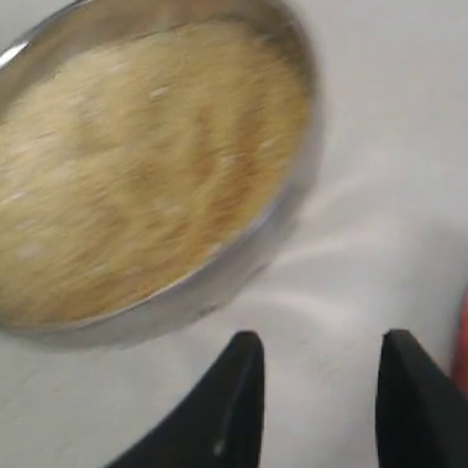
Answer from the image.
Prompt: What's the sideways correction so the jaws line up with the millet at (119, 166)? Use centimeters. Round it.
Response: left 8

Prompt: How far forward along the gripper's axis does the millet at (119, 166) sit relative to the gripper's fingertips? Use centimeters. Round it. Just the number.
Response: 12

